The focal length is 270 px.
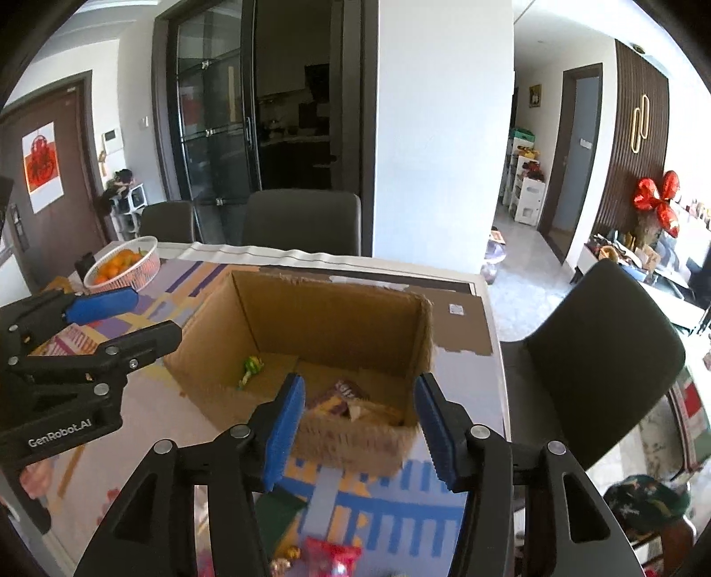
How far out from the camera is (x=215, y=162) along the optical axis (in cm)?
146.6

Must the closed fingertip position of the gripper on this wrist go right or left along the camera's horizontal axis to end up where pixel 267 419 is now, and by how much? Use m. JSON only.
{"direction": "left", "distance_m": 0.033}

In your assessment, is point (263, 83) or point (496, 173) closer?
point (496, 173)

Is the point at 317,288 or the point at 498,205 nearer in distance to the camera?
the point at 317,288

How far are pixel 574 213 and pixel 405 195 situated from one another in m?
2.413

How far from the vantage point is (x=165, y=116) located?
47.27 inches

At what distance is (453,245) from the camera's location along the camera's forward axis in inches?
52.71

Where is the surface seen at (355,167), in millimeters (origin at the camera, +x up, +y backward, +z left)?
(755, -1358, 23)

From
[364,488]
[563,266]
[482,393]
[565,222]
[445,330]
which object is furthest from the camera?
[565,222]

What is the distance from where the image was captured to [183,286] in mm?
547

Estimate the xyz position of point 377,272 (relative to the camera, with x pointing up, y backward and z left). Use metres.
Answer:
(0.071, -0.587, -0.039)

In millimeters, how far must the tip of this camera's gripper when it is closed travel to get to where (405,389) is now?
227

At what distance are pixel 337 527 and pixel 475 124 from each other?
4.461 ft

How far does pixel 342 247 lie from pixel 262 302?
443mm

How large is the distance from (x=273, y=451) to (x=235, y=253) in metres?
0.687

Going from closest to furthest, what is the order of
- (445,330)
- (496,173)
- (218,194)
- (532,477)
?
1. (532,477)
2. (445,330)
3. (496,173)
4. (218,194)

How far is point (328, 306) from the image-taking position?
304 millimetres

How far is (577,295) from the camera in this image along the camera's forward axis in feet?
1.715

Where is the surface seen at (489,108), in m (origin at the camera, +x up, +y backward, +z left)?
(0.856, -0.862, -0.566)

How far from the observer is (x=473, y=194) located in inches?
45.02

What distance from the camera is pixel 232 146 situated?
136.8cm

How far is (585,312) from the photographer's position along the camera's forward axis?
19.28 inches

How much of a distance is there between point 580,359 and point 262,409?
675mm

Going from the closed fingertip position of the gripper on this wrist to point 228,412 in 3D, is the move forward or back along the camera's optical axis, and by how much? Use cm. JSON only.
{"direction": "forward", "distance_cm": 9.0}

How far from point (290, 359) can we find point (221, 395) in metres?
0.188

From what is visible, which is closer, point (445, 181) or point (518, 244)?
point (445, 181)

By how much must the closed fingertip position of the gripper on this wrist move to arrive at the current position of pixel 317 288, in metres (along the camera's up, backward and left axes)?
(0.055, -0.162, 0.047)
